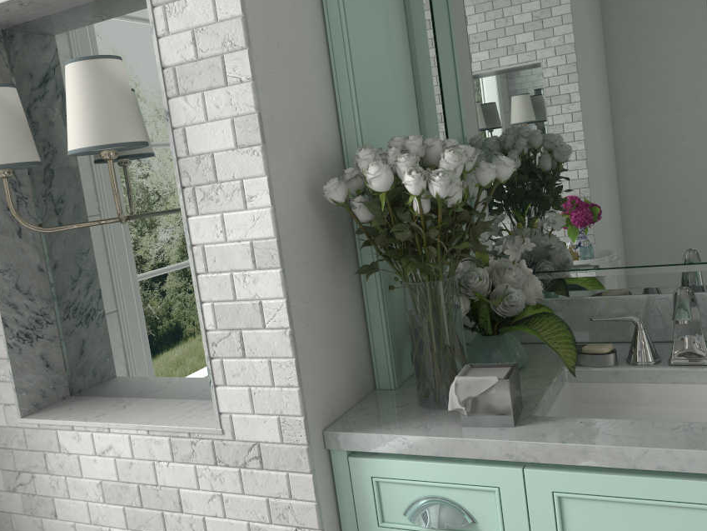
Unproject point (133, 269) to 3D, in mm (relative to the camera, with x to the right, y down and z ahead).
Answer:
(-606, 11, 2024)

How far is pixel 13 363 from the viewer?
2.05 metres

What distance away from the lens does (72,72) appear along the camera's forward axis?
162 cm

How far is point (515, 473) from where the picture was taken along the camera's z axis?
1522 mm

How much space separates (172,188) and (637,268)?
1.26m

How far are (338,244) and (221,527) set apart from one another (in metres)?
0.75

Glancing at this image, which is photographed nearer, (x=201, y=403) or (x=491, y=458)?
(x=491, y=458)

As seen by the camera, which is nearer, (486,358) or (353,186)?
(353,186)

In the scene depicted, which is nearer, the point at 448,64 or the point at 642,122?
the point at 642,122

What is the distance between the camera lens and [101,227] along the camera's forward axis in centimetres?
205

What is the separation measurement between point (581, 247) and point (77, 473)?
1.53 meters

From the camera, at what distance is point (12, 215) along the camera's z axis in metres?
2.07

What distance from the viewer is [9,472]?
2.13m

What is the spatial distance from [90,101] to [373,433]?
0.97 metres

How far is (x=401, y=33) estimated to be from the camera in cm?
214

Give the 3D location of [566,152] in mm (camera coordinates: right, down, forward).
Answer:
(593, -313, 2055)

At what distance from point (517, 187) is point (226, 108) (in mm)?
937

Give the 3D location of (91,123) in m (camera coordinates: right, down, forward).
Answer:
(-0.58, -0.31, 1.61)

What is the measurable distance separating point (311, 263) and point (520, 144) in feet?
2.55

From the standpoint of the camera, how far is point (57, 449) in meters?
2.02

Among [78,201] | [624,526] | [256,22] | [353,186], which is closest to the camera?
[624,526]

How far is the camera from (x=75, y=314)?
7.08 ft

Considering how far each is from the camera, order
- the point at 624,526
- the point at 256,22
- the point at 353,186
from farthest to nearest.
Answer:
the point at 353,186
the point at 256,22
the point at 624,526
